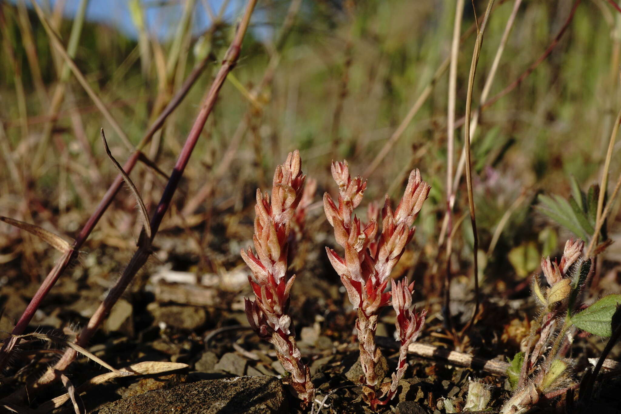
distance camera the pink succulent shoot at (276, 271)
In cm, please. Around 11.5 cm.
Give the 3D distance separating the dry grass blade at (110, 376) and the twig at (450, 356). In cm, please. Around 7.8 cm.
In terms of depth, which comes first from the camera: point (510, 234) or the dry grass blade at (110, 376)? The dry grass blade at (110, 376).
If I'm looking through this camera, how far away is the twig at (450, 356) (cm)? Around 13.7 cm.
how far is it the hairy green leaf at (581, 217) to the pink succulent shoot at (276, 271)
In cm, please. Around 7.7 cm.
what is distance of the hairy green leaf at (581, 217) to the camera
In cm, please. Around 14.0 cm.
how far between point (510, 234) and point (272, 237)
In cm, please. Around 10.8 cm.
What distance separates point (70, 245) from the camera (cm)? Around 12.6 cm.
